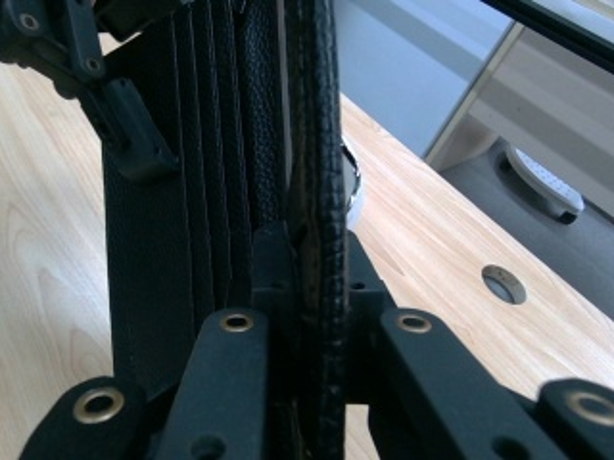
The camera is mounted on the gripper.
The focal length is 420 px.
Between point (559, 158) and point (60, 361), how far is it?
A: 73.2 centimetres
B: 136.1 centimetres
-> B: 136.1 centimetres
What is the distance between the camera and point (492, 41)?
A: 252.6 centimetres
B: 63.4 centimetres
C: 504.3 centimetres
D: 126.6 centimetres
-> D: 126.6 centimetres
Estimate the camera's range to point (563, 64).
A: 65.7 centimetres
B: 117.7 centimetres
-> B: 117.7 centimetres
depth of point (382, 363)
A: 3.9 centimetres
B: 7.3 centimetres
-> B: 7.3 centimetres
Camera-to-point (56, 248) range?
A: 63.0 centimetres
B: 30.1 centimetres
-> B: 30.1 centimetres
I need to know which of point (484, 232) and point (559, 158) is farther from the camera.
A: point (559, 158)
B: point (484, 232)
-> A: point (559, 158)
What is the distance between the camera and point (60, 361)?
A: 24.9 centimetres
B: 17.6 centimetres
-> A: 24.9 centimetres
